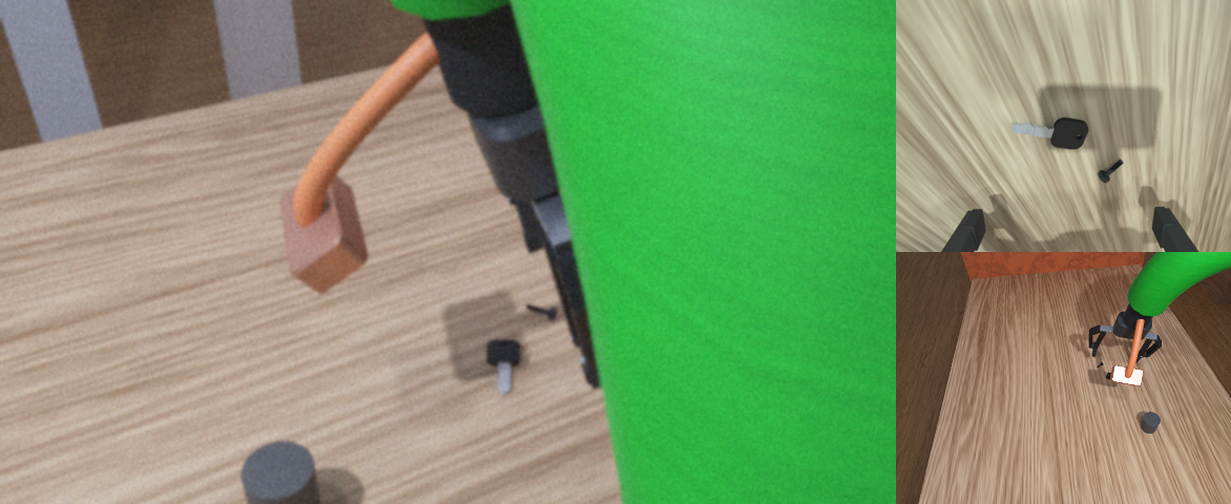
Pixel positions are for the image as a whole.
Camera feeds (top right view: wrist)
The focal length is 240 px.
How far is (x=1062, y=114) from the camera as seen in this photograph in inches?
5.66

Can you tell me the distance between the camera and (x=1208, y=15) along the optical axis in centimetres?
11.9

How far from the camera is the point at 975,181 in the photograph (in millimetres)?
169

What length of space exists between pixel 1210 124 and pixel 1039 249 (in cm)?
19.3

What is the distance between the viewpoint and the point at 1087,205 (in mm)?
205

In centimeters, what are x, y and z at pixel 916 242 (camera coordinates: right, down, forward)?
(-12.4, 9.8, 20.4)

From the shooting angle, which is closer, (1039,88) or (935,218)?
(1039,88)

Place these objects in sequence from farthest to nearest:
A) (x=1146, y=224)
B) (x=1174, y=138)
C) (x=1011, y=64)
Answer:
(x=1146, y=224), (x=1174, y=138), (x=1011, y=64)

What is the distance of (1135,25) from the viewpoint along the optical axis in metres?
0.117

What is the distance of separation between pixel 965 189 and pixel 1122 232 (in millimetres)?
161

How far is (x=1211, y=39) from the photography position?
4.99 inches

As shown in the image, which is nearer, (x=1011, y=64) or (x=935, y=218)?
(x=1011, y=64)

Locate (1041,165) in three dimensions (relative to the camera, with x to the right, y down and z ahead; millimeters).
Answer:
(-16, 28, 168)

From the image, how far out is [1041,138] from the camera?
0.153m

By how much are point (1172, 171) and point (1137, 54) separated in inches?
4.38

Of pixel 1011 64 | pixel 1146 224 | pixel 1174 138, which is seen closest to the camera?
pixel 1011 64

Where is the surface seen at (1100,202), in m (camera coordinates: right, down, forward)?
(0.032, 0.066, 0.205)

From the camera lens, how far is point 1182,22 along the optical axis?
119 millimetres

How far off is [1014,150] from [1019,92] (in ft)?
0.141

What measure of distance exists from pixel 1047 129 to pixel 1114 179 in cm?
7.8

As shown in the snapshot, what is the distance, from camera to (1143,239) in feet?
0.848

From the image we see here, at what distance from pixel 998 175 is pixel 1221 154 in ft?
0.569
